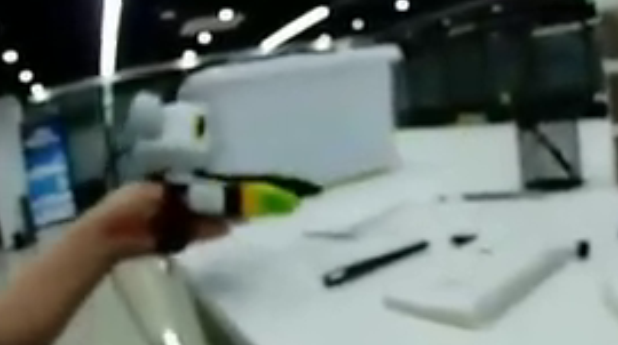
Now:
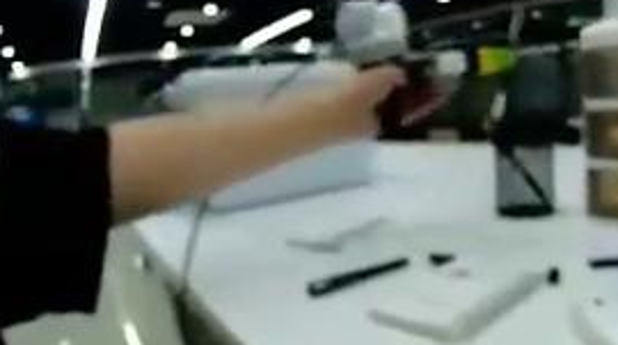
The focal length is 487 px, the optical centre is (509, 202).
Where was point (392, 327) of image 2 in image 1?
[409, 315]
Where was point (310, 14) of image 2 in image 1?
[326, 11]
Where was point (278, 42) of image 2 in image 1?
[297, 41]
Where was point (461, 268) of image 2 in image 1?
[483, 248]
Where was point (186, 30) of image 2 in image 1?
[203, 37]
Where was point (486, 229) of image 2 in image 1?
[510, 206]
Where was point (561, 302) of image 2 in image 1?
[592, 277]
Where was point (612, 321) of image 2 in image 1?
out of view
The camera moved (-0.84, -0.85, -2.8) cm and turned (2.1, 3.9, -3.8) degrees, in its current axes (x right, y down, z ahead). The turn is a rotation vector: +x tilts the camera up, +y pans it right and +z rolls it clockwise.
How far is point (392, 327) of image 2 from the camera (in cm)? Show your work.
Same point in image 1: (409, 315)
Lens distortion: too large to triangulate
Depth ≈ 32.0 cm
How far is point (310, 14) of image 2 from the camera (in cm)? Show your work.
Same point in image 1: (326, 11)
Lens distortion: too large to triangulate
Depth ≈ 540.6 cm
